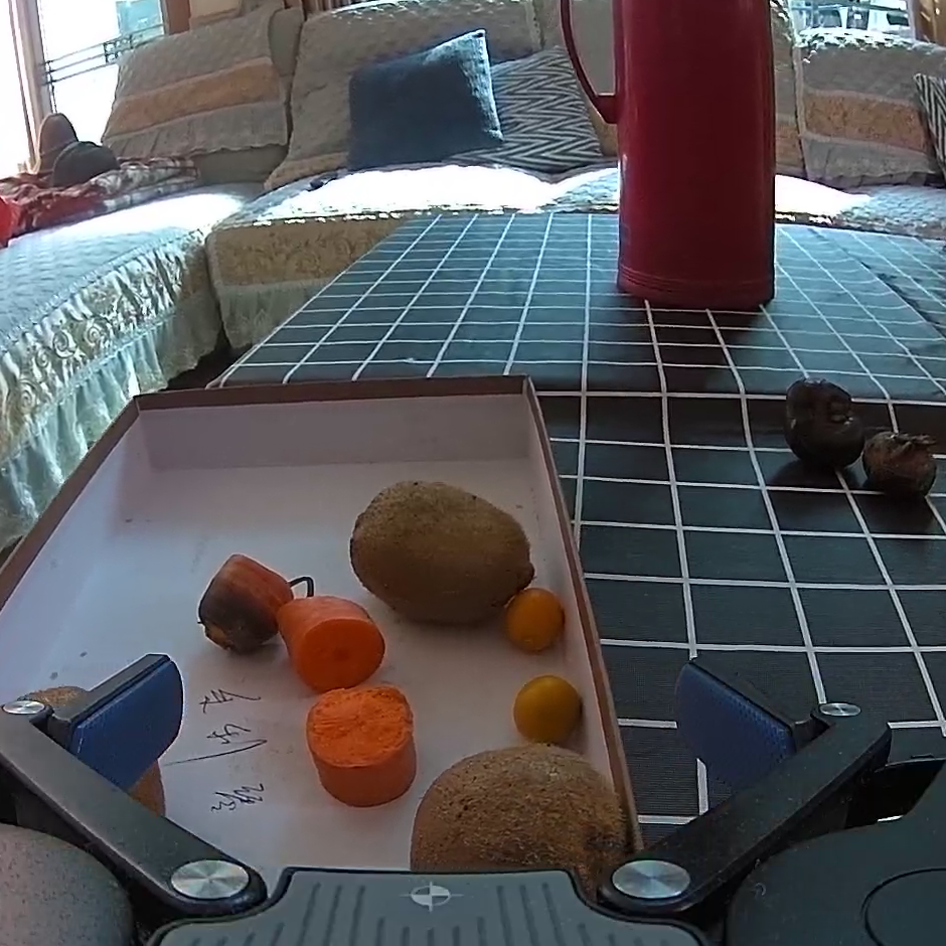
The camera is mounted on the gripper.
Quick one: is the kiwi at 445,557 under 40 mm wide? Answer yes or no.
no
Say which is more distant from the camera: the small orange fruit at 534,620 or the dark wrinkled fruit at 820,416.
the dark wrinkled fruit
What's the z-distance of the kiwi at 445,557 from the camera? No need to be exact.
261 mm
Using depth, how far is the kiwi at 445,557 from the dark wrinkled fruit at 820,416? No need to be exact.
228 mm
